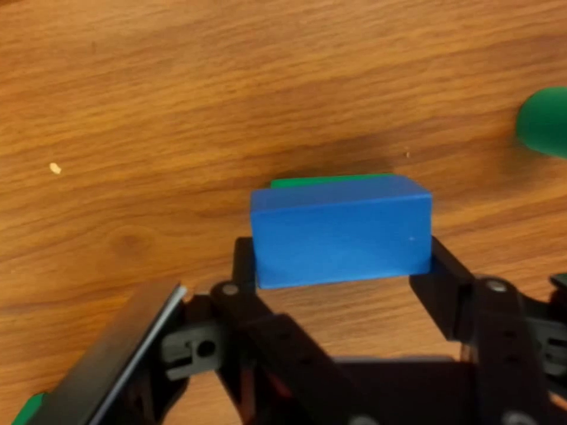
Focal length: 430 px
front-most of point 117,226, point 563,130	Point 563,130.
